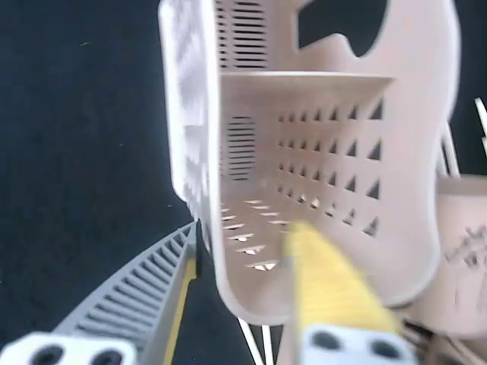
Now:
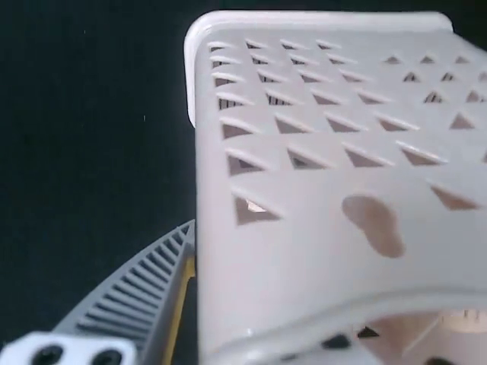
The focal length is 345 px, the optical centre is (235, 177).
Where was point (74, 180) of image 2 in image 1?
[114, 254]
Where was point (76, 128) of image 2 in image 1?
[117, 209]
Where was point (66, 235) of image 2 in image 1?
hidden
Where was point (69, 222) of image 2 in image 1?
hidden
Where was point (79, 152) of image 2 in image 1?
[119, 229]
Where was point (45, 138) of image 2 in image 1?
[90, 219]
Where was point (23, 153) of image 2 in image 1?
[71, 233]
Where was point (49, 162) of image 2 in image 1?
[93, 239]
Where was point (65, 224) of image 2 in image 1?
hidden
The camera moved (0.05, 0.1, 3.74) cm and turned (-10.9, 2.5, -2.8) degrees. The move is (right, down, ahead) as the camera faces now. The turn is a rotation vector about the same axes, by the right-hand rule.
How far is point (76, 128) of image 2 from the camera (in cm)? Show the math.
Match in image 1: (117, 209)
Lens distortion: small
Corrected for the turn = (117, 209) rotated by (10.9, -2.5, 2.8) degrees = (100, 137)
Shift in x = 100 - 76 = 24 px
Pixels from centre = 100 - 235 = -135 px
Depth = (focal length * move right - pixels from centre * move ahead) / shift = (345 * 0.05 - (-135) * 3.74) / 24 = (17.25 - (-504.9)) / 24 = 522.15 / 24 = 21.8 cm
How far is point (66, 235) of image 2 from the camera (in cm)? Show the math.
Match in image 1: hidden, so can't triangulate
Depth by eye ~ 24.1 cm
